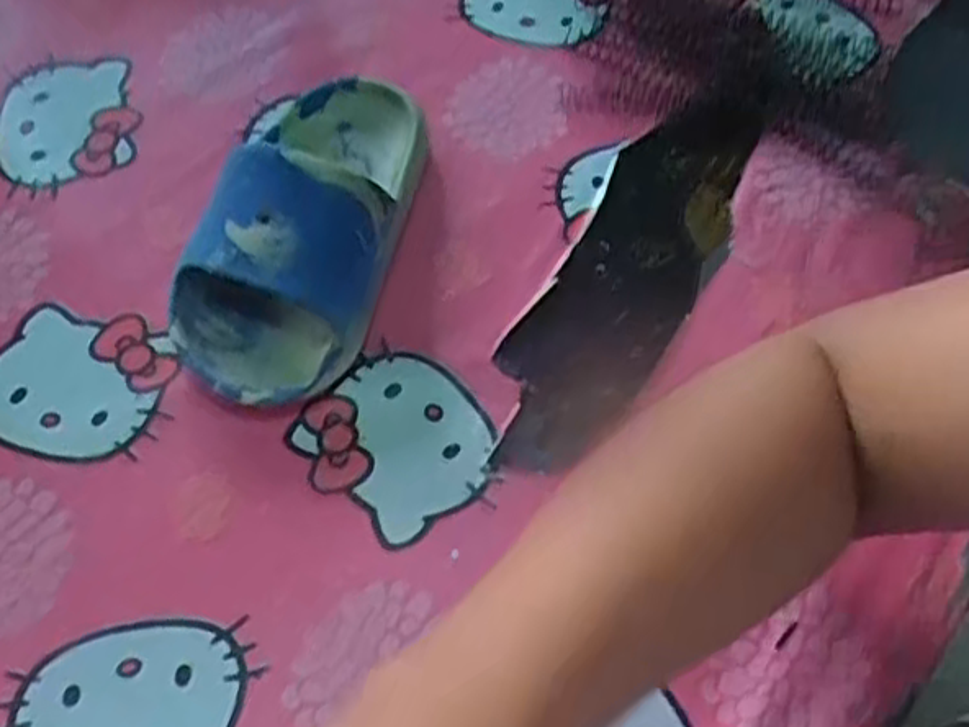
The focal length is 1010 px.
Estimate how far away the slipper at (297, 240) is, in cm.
44.4
